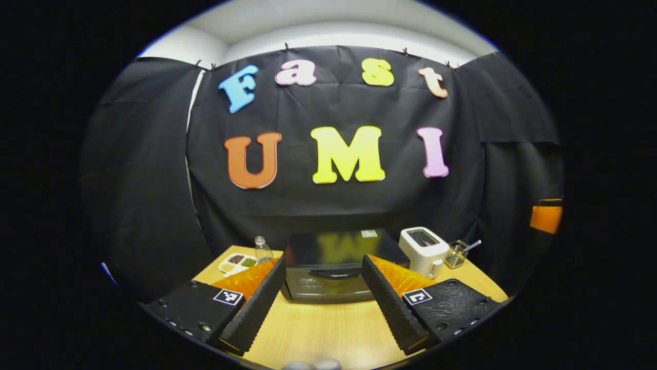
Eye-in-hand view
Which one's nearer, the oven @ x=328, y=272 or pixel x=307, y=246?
oven @ x=328, y=272
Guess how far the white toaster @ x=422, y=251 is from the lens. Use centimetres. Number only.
38.4
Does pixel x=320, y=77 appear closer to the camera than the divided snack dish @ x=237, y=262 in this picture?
no
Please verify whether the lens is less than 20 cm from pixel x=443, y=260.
no
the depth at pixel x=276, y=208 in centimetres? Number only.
72.8
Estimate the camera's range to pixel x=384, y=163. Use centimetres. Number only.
71.8
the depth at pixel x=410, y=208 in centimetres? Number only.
71.9
